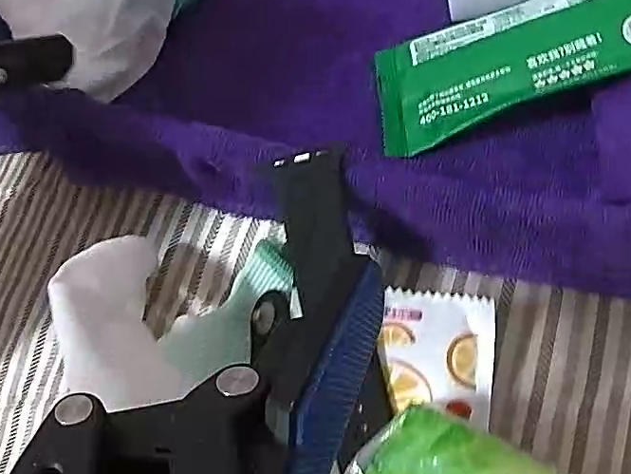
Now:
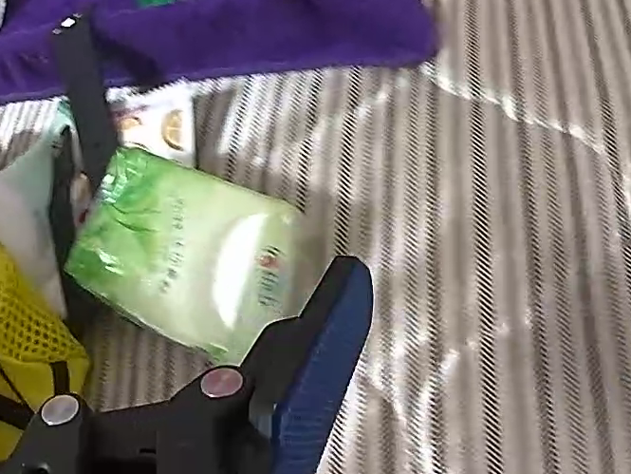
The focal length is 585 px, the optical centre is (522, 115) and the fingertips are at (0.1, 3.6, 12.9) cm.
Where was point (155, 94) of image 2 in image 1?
[433, 297]
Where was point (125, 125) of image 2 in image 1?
[388, 335]
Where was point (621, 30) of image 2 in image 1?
out of view
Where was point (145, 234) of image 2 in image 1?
out of view
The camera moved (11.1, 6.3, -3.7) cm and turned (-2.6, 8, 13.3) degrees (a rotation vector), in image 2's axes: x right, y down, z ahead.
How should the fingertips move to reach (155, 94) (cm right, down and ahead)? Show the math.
Same point in image 1: (433, 297)
Lens distortion: too large to triangulate
Estimated depth ≈ 20.1 cm
Right of the camera ≈ -14.8 cm
Down from the camera ≈ -0.9 cm
From the fingertips = (right, down, depth) - fingertips = (-14.8, -0.9, 20.1) - (0.1, 3.6, 12.9) = (-14.9, -4.5, 7.2) cm
Between the fingers? no
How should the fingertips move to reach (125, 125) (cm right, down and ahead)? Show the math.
Same point in image 1: (388, 335)
Lens distortion: too large to triangulate
Estimated depth ≈ 19.4 cm
Right of the camera ≈ -15.9 cm
Down from the camera ≈ 0.4 cm
From the fingertips = (right, down, depth) - fingertips = (-15.9, 0.4, 19.4) - (0.1, 3.6, 12.9) = (-16.0, -3.2, 6.5) cm
Between the fingers? no
